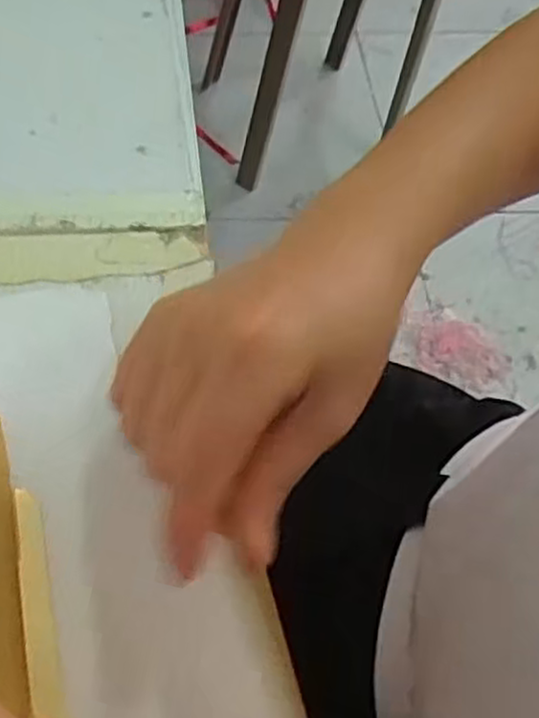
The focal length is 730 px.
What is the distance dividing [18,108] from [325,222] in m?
0.163

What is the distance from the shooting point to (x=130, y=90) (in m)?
0.336

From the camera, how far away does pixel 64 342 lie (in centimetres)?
26.7

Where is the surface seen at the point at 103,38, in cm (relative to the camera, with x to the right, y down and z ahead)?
(-8.3, -15.9, 34.8)

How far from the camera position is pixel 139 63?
0.343 m

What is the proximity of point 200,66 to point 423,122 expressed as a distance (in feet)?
4.009

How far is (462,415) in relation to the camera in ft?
1.532

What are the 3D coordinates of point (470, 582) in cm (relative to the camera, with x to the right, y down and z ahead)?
(7.8, 8.9, 30.9)

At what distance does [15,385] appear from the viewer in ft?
0.839

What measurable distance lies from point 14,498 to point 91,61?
0.710ft

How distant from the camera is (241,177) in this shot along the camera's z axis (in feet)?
3.936

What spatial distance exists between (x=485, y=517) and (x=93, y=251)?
19.2 centimetres

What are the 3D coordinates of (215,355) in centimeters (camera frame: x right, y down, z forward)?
(-1.5, -0.1, 19.0)

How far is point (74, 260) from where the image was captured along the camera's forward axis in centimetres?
28.6

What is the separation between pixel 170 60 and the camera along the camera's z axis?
0.344m

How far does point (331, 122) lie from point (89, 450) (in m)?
1.143

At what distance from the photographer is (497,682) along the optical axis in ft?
0.948
